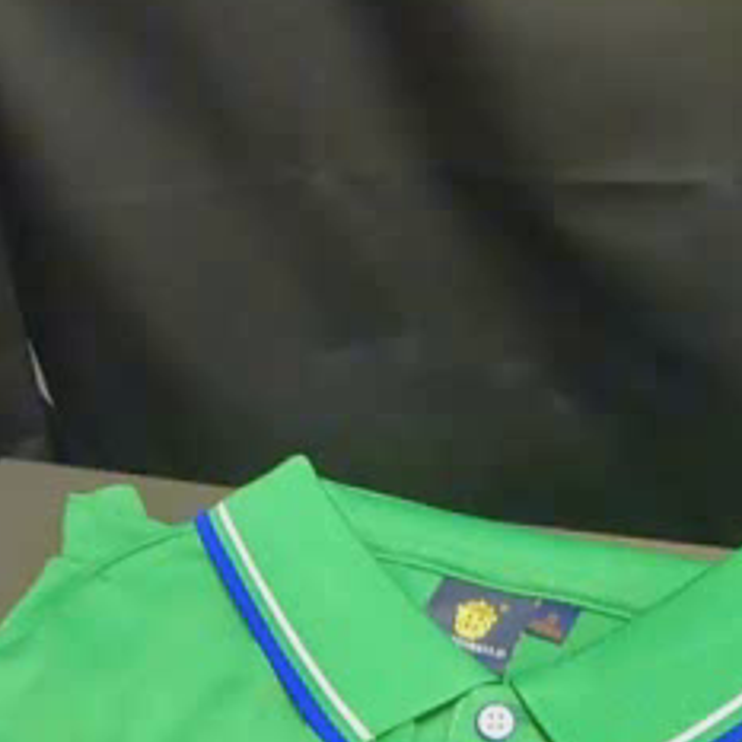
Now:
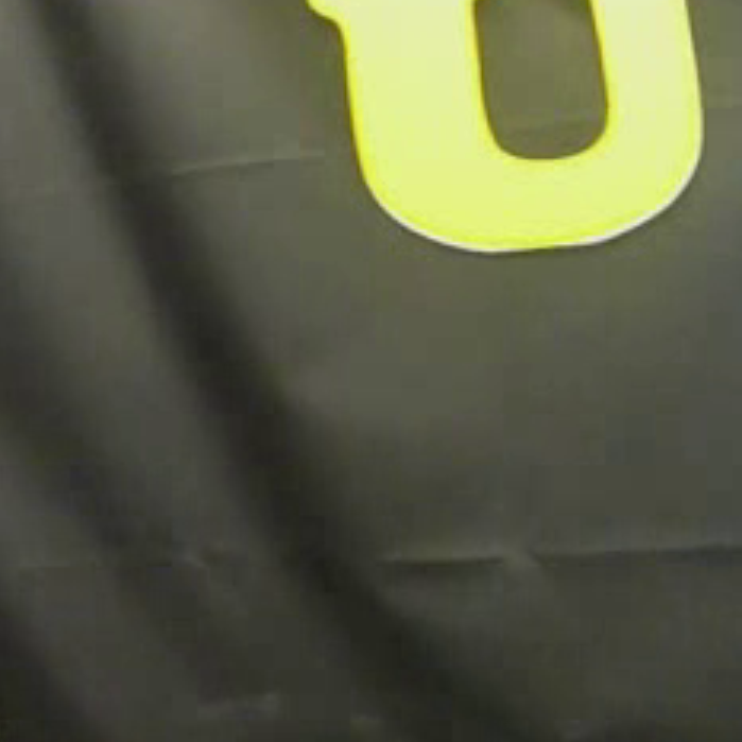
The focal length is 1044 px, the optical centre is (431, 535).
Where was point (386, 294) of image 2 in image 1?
out of view
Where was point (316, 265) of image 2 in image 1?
out of view
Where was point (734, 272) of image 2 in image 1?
out of view
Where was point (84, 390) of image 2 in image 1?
out of view
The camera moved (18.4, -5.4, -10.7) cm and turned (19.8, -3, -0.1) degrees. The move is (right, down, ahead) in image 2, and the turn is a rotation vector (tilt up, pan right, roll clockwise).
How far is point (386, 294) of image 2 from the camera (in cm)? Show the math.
In image 1: out of view, so can't triangulate
Depth by eye ≈ 83.8 cm
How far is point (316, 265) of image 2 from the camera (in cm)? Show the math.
In image 1: out of view, so can't triangulate
Depth by eye ≈ 83.9 cm
